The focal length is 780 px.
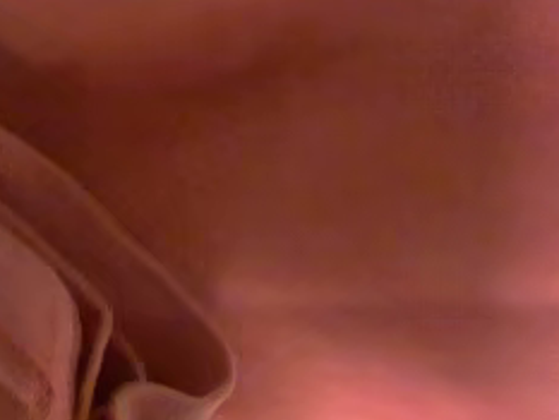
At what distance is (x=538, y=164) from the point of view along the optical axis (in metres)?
0.128

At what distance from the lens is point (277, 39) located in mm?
112

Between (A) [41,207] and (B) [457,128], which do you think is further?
(B) [457,128]

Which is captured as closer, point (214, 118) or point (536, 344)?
point (214, 118)

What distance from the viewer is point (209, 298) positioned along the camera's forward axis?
114mm

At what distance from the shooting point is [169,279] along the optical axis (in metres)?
0.110

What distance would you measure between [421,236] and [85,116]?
0.053 m

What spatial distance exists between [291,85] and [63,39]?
33mm

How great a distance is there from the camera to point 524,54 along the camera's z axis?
0.124 metres

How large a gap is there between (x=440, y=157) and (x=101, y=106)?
50mm

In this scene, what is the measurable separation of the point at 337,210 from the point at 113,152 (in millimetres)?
34

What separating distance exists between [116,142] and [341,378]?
49mm

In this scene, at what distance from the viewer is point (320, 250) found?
4.69 inches

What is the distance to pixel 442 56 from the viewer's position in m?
0.121

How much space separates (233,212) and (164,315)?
18 millimetres

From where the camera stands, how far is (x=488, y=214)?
0.416ft

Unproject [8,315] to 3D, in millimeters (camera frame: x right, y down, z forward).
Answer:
(-36, 14, 100)

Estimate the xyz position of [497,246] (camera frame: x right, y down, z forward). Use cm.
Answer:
(3.1, 0.6, 12.8)

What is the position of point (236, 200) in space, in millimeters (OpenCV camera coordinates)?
(-7, -1, 114)

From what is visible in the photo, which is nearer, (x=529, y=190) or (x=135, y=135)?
(x=135, y=135)

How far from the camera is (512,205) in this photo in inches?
5.03
